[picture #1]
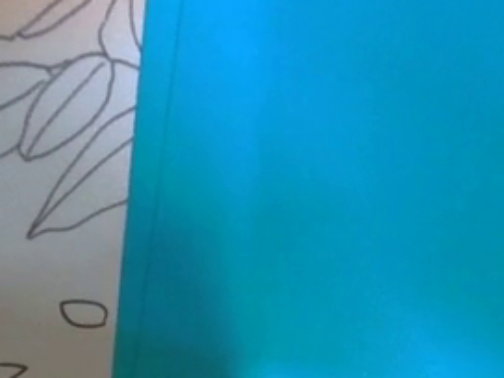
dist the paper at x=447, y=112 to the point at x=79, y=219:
4.3cm
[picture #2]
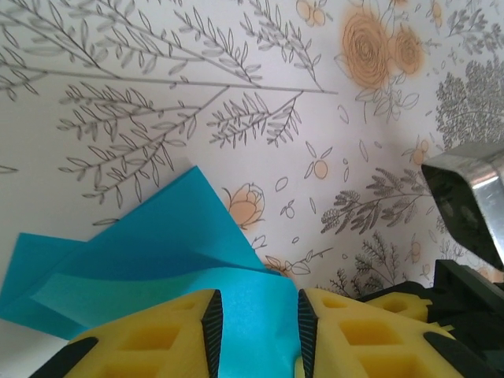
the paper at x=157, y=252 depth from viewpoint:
10.8cm
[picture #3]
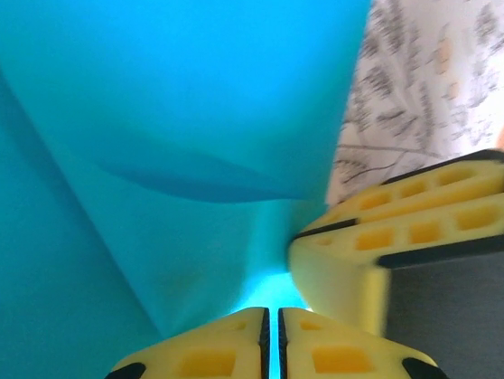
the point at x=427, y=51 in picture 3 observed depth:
13.6cm
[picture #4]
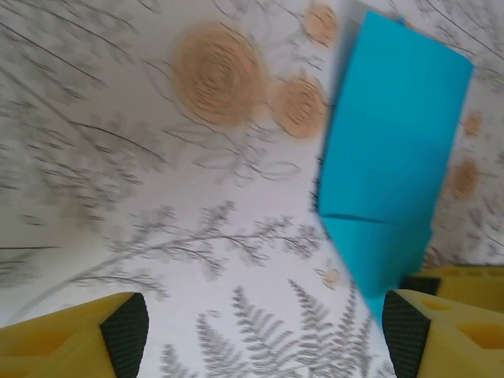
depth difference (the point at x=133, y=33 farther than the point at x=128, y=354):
2.9cm
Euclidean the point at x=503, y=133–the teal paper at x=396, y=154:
12.4cm
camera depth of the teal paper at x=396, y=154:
17.8cm
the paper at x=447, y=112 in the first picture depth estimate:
8.2cm
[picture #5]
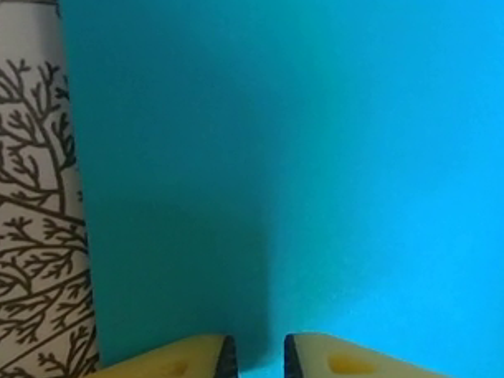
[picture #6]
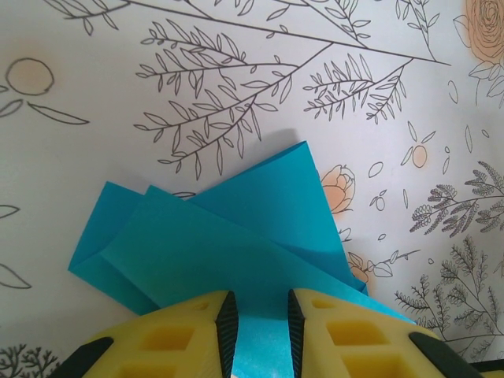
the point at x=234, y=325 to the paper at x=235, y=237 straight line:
2.6cm
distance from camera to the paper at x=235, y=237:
9.0cm
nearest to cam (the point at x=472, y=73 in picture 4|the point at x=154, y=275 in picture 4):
The point at x=154, y=275 in picture 4
